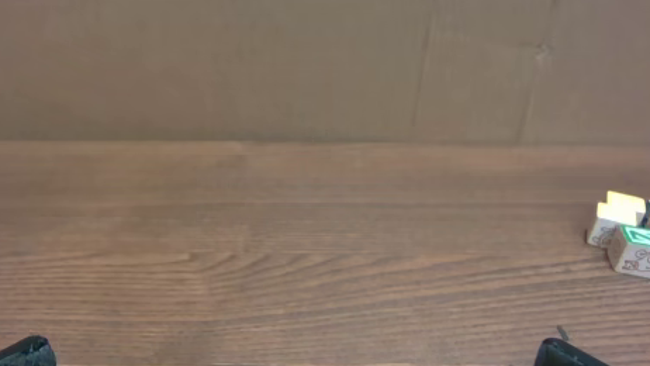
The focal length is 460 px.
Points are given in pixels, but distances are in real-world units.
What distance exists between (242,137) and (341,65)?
16.2cm

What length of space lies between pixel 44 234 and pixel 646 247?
20.47 inches

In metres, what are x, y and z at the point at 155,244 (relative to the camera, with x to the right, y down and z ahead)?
(-0.153, 0.055, 0.399)

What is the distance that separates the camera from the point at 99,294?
338 millimetres

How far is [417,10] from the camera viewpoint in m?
0.56

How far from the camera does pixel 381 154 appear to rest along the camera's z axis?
59.1cm

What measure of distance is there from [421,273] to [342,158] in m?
0.23

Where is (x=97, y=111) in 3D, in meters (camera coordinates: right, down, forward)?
(-0.308, -0.096, 0.597)

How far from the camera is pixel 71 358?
0.28 m

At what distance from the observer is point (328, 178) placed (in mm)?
529

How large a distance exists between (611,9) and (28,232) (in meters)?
0.69

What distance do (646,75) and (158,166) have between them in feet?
2.05

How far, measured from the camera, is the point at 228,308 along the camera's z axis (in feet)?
1.10

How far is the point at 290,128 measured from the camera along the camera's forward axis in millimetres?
621

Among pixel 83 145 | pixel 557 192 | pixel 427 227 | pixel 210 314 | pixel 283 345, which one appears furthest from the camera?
pixel 83 145

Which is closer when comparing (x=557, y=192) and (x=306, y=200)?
(x=306, y=200)

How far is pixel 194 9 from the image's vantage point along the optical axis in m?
0.55

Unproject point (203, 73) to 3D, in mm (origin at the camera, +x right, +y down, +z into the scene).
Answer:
(-157, -140, 582)

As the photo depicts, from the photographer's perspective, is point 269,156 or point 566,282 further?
point 269,156

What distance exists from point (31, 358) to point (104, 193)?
1.436 ft

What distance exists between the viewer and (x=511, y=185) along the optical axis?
0.53 metres

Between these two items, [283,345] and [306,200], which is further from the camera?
[306,200]

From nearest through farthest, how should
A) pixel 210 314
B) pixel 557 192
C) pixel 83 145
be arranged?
pixel 210 314, pixel 557 192, pixel 83 145
